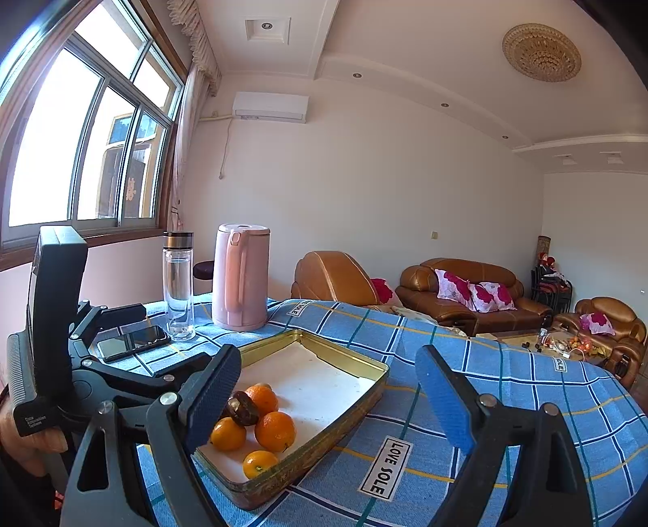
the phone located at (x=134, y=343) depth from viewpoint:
0.362 metres
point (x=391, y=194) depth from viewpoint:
2.648 metres
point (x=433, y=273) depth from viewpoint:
2.546 metres
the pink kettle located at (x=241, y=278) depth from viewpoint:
0.479 metres
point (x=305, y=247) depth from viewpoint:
2.632 metres
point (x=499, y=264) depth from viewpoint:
3.067 metres
